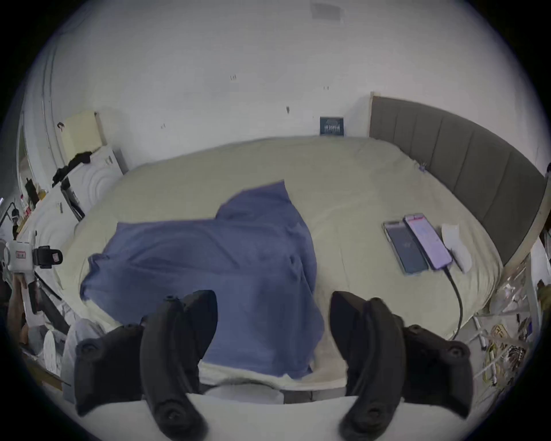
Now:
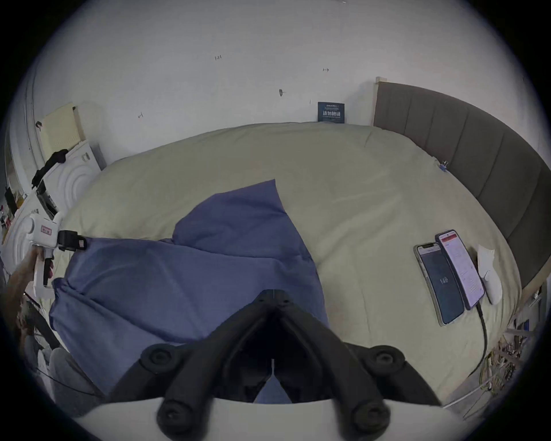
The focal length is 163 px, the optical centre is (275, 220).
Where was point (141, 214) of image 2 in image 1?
[181, 205]
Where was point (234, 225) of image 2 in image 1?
[258, 208]
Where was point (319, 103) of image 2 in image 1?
[321, 118]
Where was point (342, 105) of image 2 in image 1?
[341, 119]
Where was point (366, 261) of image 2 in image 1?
[344, 229]
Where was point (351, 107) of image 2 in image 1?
[349, 120]
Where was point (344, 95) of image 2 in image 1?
[343, 110]
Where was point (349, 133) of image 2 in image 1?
[346, 144]
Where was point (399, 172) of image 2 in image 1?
[379, 174]
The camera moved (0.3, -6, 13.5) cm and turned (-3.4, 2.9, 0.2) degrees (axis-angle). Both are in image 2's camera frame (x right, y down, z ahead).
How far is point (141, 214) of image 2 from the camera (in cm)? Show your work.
Match in image 1: (181, 205)
Lens distortion: too large to triangulate
Depth by eye ≈ 30.9 cm
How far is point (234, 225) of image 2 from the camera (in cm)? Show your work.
Match in image 1: (258, 208)
Lens distortion: small
Corrected for the turn = (258, 208) rotated by (3.4, -2.9, -0.2) degrees = (249, 198)
Parallax in y = 198 − 225 = -27 px
Pixels from centre = 198 − 220 = -22 px
Depth = (focal length × move down − pixels from centre × move ahead) / parallax = (163 × (-6) − (-22) × 13.5) / (-27) = (-978 − (-297)) / (-27) = -681 / (-27) = 25.2 cm
